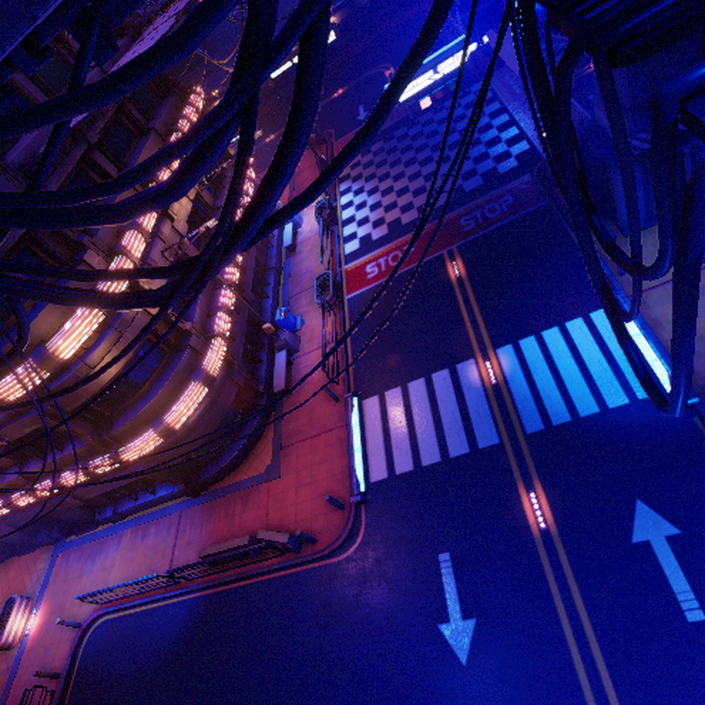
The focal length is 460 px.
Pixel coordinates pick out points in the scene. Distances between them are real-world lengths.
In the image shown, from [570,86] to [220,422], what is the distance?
18305 millimetres

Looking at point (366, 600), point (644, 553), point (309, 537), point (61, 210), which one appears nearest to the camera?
point (61, 210)

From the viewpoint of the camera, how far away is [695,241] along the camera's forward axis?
6.09 feet

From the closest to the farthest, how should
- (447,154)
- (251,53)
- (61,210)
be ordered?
(251,53) < (61,210) < (447,154)

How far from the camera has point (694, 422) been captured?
1261 centimetres

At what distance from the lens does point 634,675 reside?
10.1 metres

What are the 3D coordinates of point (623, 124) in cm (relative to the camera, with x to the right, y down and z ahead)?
(157, -131, 271)

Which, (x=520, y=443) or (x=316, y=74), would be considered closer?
(x=316, y=74)

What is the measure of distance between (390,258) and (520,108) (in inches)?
458

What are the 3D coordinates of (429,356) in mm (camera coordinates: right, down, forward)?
(3165, 227, 18814)

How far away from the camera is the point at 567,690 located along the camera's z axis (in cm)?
1054

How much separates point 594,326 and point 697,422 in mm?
4472

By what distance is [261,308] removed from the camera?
25.8 meters

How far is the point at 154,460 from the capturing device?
18606 mm

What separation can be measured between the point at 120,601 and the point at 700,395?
898 inches

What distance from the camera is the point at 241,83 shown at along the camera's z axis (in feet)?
10.6

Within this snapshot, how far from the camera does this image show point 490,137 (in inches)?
1027

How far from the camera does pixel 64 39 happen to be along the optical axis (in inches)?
748

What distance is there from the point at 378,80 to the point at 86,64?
42.3 m

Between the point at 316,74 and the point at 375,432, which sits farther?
the point at 375,432

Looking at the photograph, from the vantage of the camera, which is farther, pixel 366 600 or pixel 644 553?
pixel 366 600

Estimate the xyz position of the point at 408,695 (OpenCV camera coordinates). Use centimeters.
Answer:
(151, 938, 1205)

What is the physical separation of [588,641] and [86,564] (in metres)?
21.9
